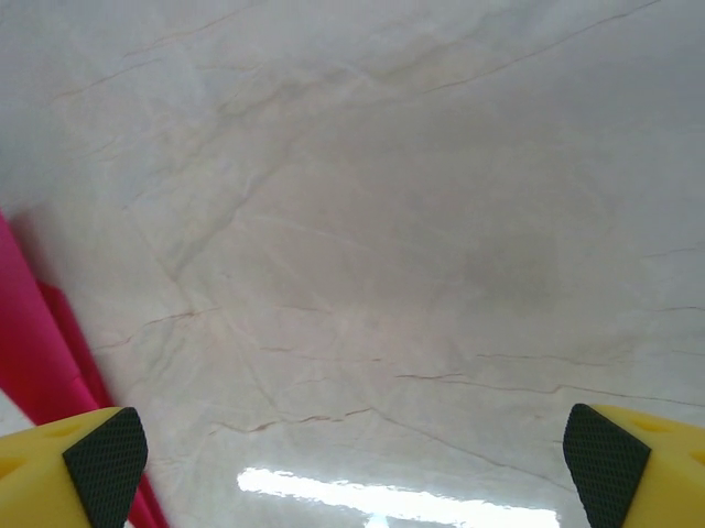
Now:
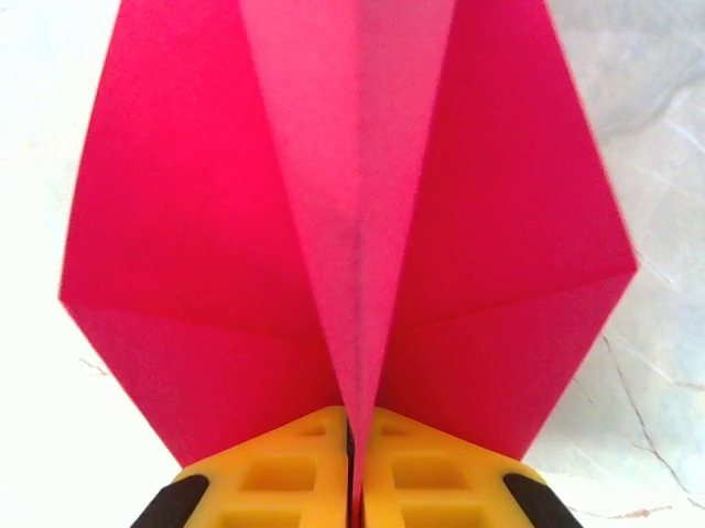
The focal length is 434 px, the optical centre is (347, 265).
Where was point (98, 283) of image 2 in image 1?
[32, 311]
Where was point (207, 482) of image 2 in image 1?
on the gripper
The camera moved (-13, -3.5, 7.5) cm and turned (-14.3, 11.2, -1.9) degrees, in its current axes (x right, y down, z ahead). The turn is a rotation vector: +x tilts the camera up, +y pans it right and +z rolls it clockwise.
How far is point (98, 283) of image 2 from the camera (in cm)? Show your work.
Same point in image 1: (32, 311)
Lens distortion: small
Corrected for the turn = (32, 311) rotated by (14.3, -11.2, 1.9) degrees = (-125, 186)
Shift in x = -125 - 98 = -223 px
Pixels from centre = -125 - 347 = -472 px
Depth = (focal length * move right - pixels from centre * move ahead) / shift = (434 * (-13) - (-472) * 7.5) / (-223) = (-5642 - (-3540)) / (-223) = -2102 / (-223) = 9.4 cm
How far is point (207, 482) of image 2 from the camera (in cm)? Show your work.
Same point in image 1: it moves with the camera, so can't triangulate
Depth: about 6.1 cm
